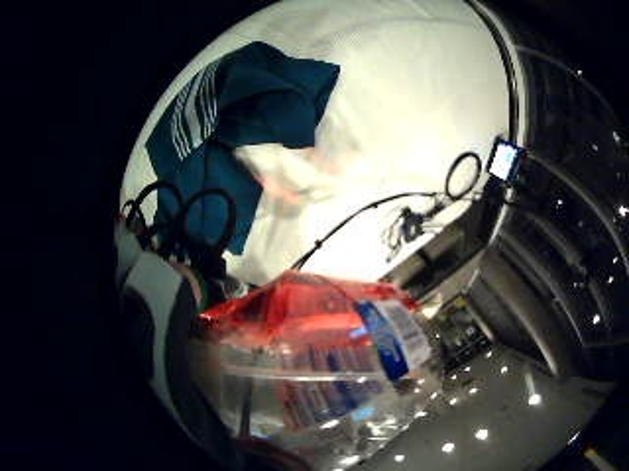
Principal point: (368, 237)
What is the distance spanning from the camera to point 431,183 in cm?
36.6

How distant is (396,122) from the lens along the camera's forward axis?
237mm

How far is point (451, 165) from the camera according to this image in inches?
13.69

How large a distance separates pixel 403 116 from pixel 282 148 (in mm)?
215

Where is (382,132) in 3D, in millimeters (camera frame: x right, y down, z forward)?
(24, -184, 243)

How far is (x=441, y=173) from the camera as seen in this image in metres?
0.355

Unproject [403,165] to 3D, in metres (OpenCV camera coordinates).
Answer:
(0.072, -0.148, 0.307)

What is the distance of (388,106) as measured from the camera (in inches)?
8.36

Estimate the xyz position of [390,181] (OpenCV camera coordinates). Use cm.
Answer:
(4.4, -11.7, 32.1)

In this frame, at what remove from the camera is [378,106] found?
20.8cm

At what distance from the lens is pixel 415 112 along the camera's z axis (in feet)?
0.761

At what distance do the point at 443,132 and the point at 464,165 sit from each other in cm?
13.9

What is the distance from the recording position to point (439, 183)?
0.375 m

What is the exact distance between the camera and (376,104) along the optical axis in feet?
0.672

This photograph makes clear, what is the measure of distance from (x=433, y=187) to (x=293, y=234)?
350 mm

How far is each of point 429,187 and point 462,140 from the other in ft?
0.510
